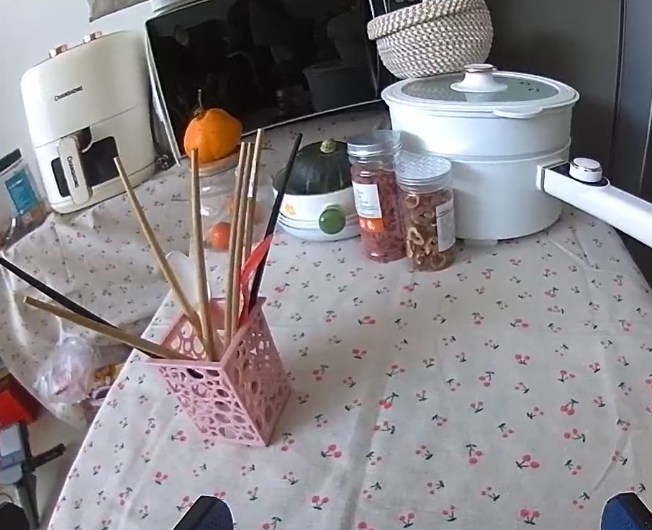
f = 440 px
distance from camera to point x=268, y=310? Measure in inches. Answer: About 19.4 in from the camera.
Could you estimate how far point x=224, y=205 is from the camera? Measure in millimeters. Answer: About 618 mm from the camera.
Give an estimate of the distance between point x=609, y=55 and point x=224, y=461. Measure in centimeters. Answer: Roughly 72.1 cm in a straight line.
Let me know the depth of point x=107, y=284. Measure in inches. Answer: Somewhere near 29.7 in.
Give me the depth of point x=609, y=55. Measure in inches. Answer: 20.5 in or so.
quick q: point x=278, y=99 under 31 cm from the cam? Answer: No.
